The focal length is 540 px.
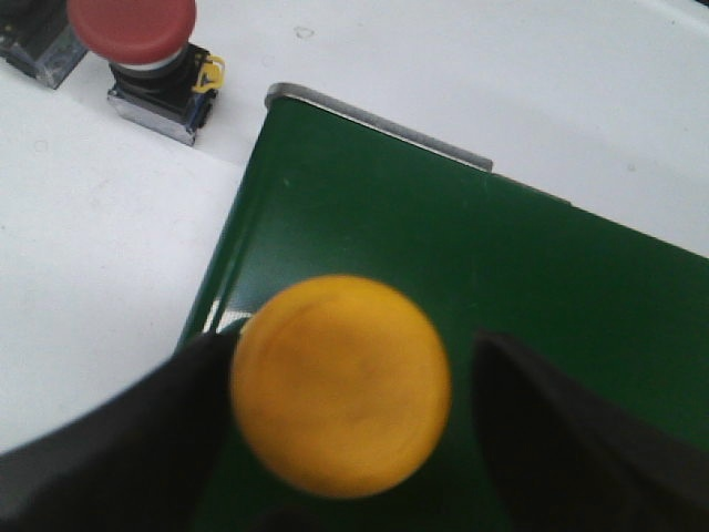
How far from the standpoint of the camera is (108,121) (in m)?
0.237

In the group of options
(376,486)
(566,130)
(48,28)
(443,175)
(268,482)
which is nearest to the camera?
(376,486)

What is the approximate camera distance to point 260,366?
96 mm

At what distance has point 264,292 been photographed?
167mm

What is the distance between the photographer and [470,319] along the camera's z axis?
0.179m

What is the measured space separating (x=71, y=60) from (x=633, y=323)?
24.5cm

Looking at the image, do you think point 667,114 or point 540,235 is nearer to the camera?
point 540,235

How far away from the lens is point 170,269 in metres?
0.230

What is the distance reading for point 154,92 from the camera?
20.2cm

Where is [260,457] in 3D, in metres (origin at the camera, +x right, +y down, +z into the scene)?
(-0.017, 0.038, 0.095)

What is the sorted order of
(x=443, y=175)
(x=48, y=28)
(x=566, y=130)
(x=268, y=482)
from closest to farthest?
(x=268, y=482) < (x=443, y=175) < (x=48, y=28) < (x=566, y=130)

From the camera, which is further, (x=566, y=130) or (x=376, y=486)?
(x=566, y=130)

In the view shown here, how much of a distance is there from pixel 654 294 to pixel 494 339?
0.368ft

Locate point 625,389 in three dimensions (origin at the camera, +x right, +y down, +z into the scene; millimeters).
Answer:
(91, 50, 186)

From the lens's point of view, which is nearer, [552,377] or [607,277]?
[552,377]

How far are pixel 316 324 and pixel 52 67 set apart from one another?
19.2cm

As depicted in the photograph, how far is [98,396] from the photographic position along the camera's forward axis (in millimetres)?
216

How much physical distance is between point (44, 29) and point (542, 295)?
207 millimetres

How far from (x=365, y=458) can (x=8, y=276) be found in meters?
0.188

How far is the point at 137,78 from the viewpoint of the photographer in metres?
0.191

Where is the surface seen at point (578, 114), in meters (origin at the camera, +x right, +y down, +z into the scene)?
(0.117, -0.066, 0.286)

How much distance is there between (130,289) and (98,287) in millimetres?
12

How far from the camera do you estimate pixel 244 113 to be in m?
0.250
